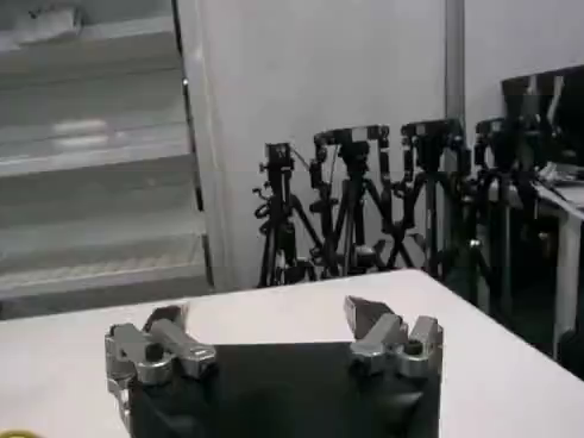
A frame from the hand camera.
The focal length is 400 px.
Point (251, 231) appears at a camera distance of 1.73 m.
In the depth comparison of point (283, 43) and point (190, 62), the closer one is point (190, 62).
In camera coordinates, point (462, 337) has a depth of 0.55 m.
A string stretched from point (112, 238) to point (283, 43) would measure 1.07 m.
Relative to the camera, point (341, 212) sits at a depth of 1.38 m.
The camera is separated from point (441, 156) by 1.50 m.
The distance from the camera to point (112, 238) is 1.51 m.
